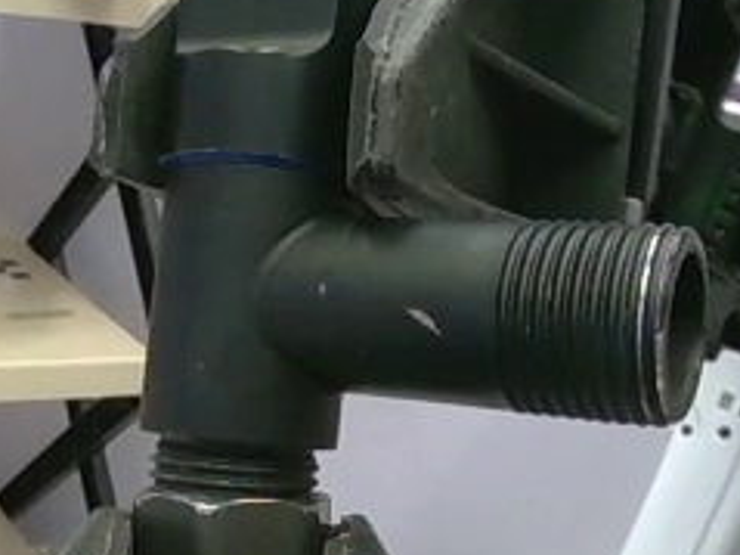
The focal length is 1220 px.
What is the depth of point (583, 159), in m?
0.190
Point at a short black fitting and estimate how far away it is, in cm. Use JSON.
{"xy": [558, 314], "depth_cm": 11.5}
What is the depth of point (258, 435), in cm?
13.6
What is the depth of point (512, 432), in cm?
88.1
